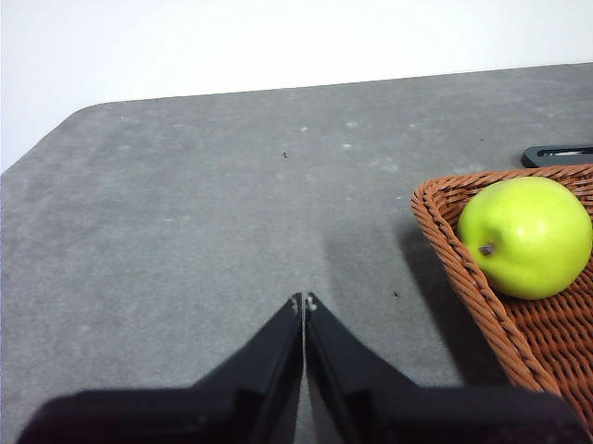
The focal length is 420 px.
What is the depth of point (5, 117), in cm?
69.7
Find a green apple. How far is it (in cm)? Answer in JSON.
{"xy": [525, 228], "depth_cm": 23.0}
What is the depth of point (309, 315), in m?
0.113
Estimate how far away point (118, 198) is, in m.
0.438
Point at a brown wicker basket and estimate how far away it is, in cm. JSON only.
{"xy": [540, 339], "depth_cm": 24.2}
